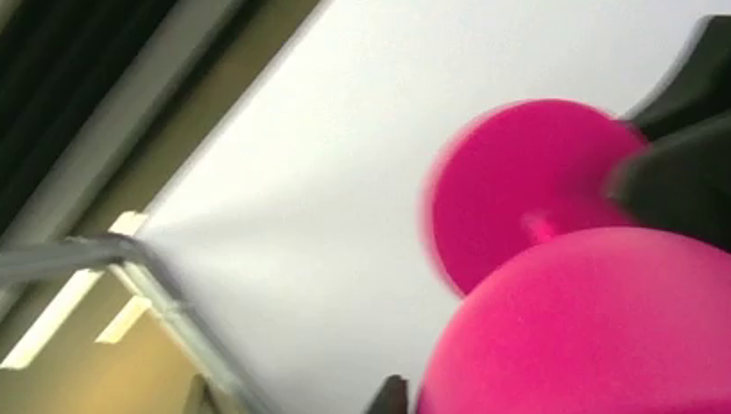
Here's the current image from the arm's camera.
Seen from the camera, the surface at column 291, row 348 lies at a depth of one hundred centimetres.
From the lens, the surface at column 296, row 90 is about ninety-eight centimetres away.
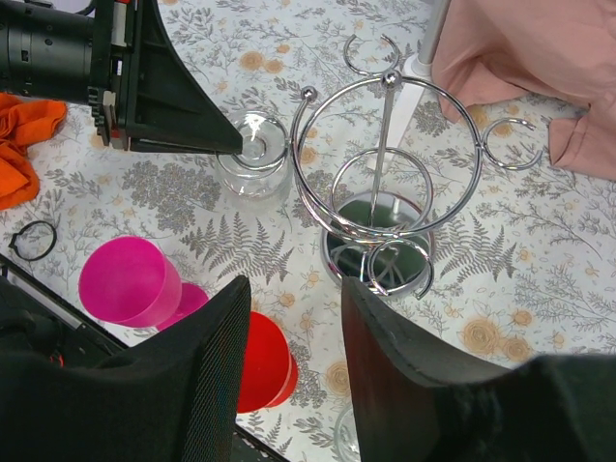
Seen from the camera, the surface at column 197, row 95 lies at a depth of twenty-nine centimetres.
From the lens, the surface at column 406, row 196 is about fifty-eight centimetres away.
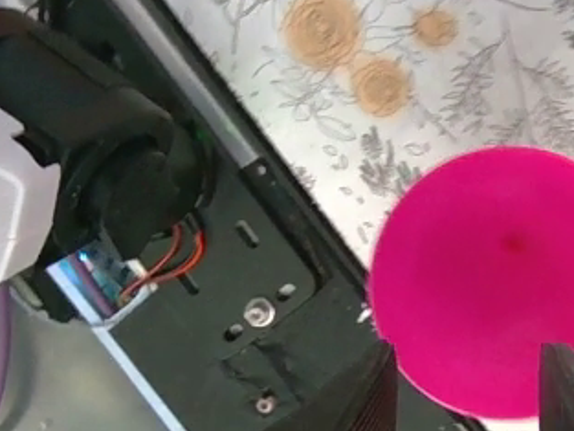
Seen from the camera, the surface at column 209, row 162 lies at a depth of forty-one centimetres.
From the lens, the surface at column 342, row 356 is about forty-one centimetres away.
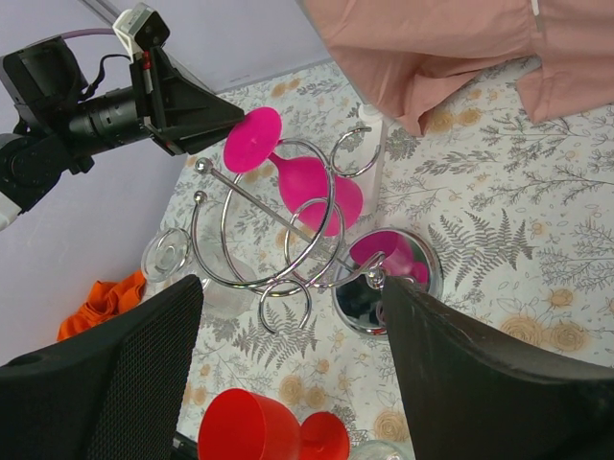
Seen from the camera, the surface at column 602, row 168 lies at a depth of forty-five centimetres.
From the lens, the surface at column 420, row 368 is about eleven centimetres away.
